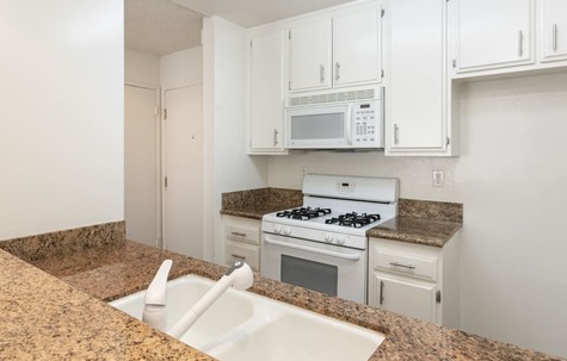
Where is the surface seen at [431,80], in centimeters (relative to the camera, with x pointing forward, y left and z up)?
(215, -92, 63)

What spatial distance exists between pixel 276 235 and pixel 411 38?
1.57 meters

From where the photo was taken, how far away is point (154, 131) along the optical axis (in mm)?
3845

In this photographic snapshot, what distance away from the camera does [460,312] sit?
242cm

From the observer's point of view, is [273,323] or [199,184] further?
[199,184]

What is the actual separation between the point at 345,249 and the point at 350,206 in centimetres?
62

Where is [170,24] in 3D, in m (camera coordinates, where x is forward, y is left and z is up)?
(2.85, 0.98, 1.35)

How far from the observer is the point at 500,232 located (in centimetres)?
227

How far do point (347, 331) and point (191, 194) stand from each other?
3.04 meters

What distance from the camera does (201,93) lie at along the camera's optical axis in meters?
3.54

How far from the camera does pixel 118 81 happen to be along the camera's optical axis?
168cm

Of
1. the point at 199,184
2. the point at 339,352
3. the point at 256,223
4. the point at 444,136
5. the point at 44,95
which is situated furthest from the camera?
the point at 199,184

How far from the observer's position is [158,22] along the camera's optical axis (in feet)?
9.13

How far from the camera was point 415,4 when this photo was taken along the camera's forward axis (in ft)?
7.03

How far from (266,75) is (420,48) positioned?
1.20 meters

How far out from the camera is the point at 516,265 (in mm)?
2242

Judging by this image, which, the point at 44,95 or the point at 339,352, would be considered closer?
the point at 339,352

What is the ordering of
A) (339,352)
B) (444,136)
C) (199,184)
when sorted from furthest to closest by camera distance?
(199,184), (444,136), (339,352)

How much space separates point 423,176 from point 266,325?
188 centimetres

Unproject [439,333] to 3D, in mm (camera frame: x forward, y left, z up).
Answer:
(816, -348, -338)

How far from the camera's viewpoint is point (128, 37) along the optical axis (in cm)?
317

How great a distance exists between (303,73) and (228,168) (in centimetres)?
98

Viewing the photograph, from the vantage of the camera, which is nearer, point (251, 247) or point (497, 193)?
point (497, 193)
